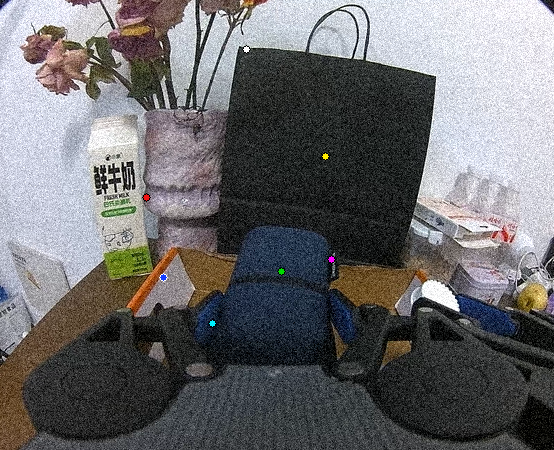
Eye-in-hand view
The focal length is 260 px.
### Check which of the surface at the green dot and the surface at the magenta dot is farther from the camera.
the surface at the magenta dot

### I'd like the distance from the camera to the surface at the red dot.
32.8 cm

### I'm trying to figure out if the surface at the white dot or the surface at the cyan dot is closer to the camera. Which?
the surface at the cyan dot

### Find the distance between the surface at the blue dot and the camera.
26.3 cm

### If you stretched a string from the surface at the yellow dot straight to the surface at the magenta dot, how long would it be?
16.3 cm

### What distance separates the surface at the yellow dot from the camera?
29.6 cm

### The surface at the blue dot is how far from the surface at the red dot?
13.0 cm

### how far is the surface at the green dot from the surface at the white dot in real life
27.3 cm

